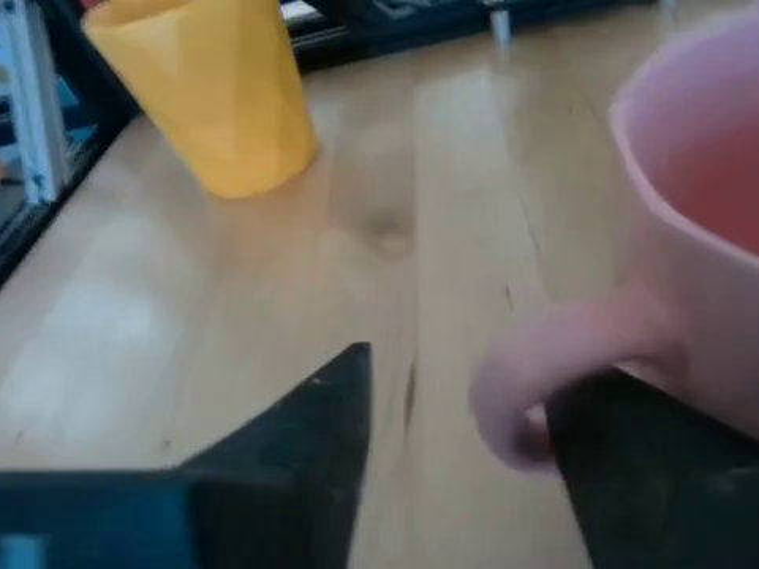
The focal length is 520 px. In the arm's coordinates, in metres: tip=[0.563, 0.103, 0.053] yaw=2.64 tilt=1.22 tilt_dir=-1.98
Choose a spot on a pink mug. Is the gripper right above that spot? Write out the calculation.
Pink mug: at (753, 316)
Going straight down, the gripper lands at: (490, 486)
Error right in the picture ≈ 0.042 m
Error up in the picture ≈ -0.025 m (measured parallel to the ground, though from here the point appears above the landing spot)
Picture right, in the arm's axes = (cos(yaw), sin(yaw)) = (cos(2.64), sin(2.64)) = (-0.877, 0.481)
Picture up, in the arm's axes = (-sin(yaw), cos(yaw)) = (-0.481, -0.877)
Move = error right × picture right + error up × picture up = 0.042 × (-0.877, 0.481) + (-0.025) × (-0.481, -0.877) = (-0.025, 0.042) m
New position = tip + move = (0.563, 0.103) + (-0.025, 0.042) = (0.538, 0.145) m
Length of the move = √((-0.025)² + 0.042²) = 0.049 m
Lined up (within 0.02 m)? 0.049 ≥ 0.02, so no
